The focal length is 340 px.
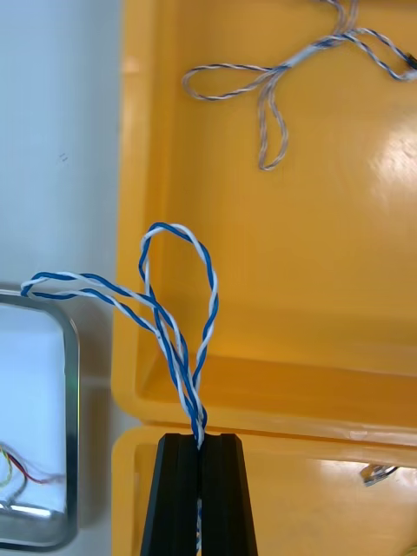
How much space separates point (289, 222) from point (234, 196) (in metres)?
0.046

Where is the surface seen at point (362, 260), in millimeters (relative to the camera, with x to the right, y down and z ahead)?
(126, -14, 266)

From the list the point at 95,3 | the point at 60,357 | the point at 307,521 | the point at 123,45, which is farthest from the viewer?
the point at 307,521

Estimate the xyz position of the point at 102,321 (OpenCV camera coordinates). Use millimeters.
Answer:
(-83, 37, 289)

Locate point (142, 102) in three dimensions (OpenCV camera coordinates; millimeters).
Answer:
(-32, -97, 188)

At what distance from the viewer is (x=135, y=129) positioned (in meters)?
0.190

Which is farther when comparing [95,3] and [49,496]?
[49,496]

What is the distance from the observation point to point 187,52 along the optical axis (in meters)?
0.234

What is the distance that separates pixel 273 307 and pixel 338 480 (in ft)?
0.606

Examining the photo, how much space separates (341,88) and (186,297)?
0.621 feet

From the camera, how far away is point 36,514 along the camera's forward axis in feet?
1.089

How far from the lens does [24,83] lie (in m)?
0.243

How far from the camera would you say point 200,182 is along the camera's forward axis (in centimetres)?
25.6

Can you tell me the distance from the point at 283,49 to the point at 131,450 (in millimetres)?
298

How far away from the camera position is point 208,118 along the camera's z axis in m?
0.244

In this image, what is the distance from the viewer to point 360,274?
10.58 inches

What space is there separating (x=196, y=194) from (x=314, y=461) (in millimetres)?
262

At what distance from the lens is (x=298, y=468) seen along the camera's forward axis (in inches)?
12.43

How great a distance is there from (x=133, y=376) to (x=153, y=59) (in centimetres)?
19.0

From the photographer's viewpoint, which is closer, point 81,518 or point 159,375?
point 159,375

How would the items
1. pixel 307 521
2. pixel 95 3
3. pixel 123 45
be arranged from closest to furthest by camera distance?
pixel 123 45 → pixel 95 3 → pixel 307 521

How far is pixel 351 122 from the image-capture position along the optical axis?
0.241 m

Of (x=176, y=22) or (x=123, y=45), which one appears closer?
(x=123, y=45)
